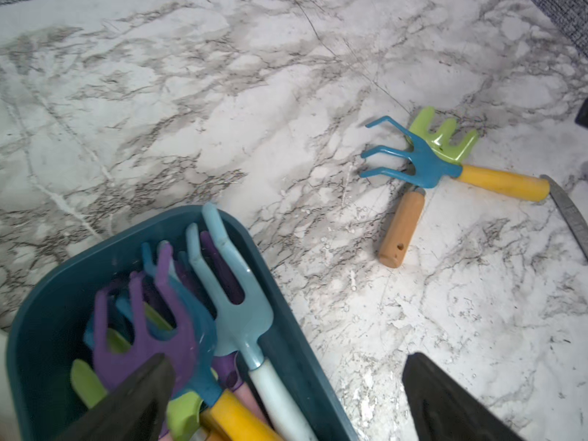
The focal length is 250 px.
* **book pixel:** Not in view.
